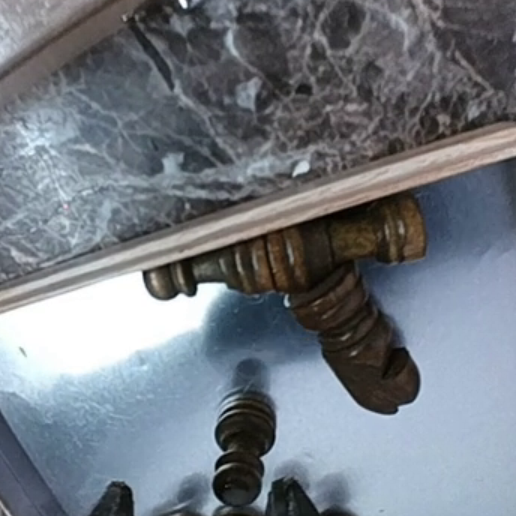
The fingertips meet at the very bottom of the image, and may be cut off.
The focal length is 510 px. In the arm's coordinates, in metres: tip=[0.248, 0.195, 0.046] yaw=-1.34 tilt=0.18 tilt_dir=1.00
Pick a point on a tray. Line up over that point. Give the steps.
Tray: pixel (482, 332)
Spot straight below the gripper: (214, 431)
Error right in the picture: about 0.065 m
Error up in the picture: about 0.022 m
Picture right, in the arm's axes = (cos(yaw), sin(yaw)) = (cos(-1.34), sin(-1.34)) = (0.229, -0.973)
Picture up, in the arm's axes = (-sin(yaw), cos(yaw)) = (0.973, 0.229)
Move = error right * picture right + error up * picture up = 0.065 * (0.229, -0.973) + 0.022 * (0.973, 0.229) = (0.036, -0.058) m
Goal = tip + move = (0.248, 0.195) + (0.036, -0.058) = (0.284, 0.137) m
Distance to move = sqrt(0.036^2 + (-0.058)^2) = 0.068 m
Lined up before moving (within 0.02 m)? 0.068 >= 0.02, so no
